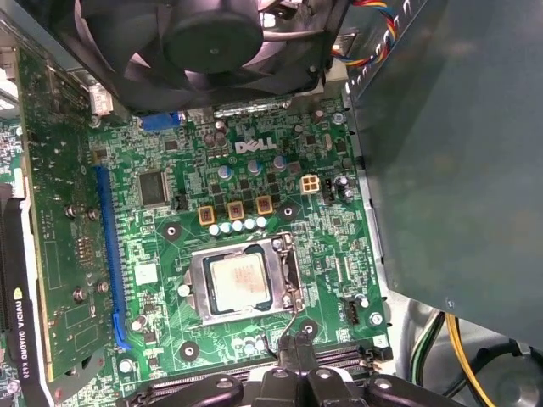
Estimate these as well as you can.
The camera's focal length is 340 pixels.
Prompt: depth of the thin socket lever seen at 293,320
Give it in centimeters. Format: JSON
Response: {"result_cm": 21.0}

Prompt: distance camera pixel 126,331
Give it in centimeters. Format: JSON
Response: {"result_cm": 20.5}

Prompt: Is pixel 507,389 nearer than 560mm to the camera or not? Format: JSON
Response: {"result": true}

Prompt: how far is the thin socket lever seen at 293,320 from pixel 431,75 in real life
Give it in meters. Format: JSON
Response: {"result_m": 0.154}

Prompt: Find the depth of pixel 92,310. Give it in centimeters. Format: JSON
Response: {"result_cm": 17.1}

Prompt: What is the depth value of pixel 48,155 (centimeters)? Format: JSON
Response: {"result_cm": 15.6}

